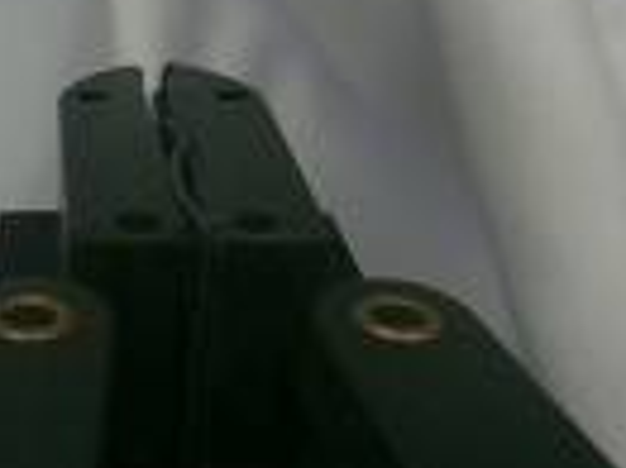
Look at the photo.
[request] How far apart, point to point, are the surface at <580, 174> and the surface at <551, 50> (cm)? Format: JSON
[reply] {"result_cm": 1.5}
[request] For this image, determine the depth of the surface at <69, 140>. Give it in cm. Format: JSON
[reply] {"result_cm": 9.5}
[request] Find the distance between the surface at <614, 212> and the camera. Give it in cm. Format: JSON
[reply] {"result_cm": 11.5}
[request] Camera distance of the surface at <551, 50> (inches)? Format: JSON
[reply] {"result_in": 4.7}
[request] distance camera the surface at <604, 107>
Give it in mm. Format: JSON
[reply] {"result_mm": 121}
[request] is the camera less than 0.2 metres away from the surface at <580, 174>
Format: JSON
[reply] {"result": true}
